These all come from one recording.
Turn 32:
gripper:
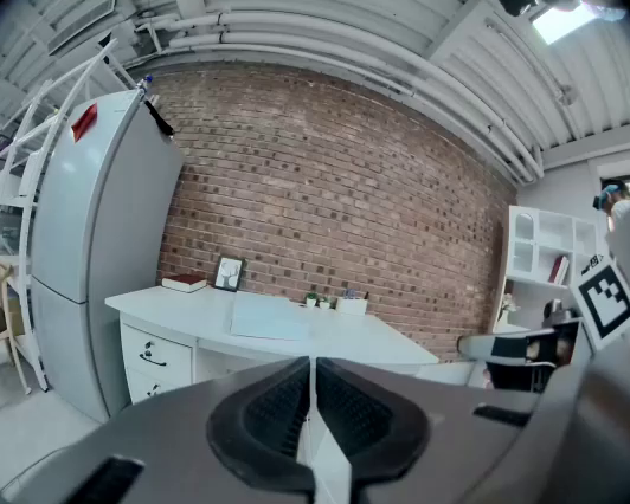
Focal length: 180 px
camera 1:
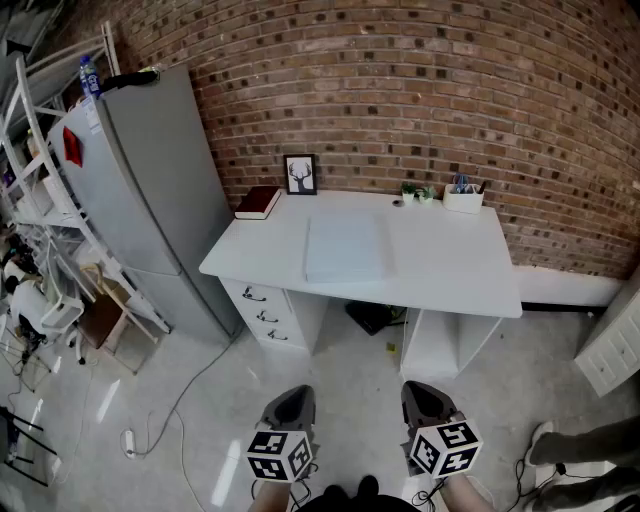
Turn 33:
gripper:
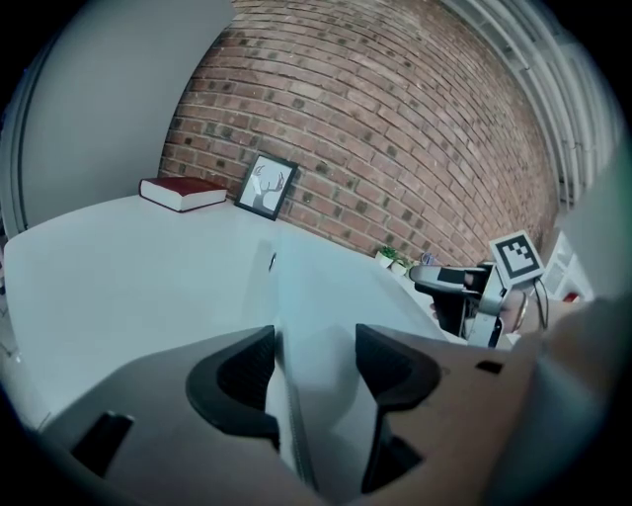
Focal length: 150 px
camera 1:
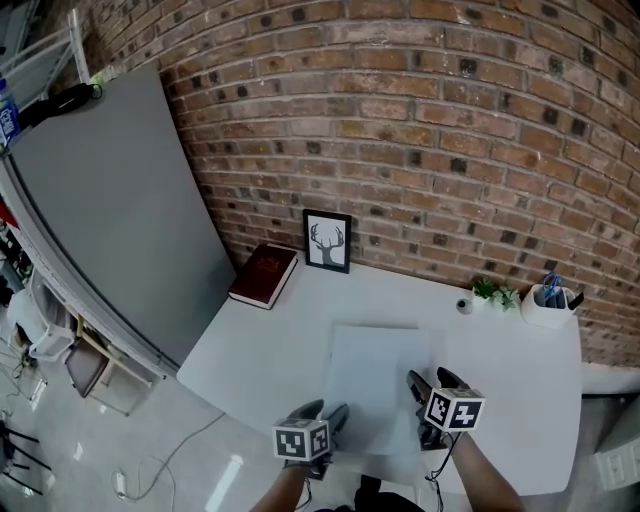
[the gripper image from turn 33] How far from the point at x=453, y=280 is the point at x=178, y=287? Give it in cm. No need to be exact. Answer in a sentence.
I'd say 34 centimetres.
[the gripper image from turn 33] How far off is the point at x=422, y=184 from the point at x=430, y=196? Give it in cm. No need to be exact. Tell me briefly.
7 centimetres or so.
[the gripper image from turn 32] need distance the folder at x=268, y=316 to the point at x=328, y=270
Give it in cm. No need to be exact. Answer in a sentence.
I'd say 64 centimetres.
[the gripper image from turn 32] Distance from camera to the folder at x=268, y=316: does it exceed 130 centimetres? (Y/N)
N
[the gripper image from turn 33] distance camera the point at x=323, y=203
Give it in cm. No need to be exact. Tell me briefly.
About 53 centimetres.
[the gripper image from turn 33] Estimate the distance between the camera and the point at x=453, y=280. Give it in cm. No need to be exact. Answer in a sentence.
The depth is 15 centimetres.
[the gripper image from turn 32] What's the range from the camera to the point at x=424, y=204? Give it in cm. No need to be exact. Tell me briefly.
Approximately 128 centimetres.
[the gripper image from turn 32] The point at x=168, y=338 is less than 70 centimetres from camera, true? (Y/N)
Y
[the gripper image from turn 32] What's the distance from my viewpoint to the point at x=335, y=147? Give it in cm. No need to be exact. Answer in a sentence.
That's 117 centimetres.
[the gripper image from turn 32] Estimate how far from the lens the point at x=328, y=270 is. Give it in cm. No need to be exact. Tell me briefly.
Somewhere near 112 centimetres.
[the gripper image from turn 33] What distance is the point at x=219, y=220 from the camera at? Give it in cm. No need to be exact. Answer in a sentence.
Its depth is about 33 centimetres.
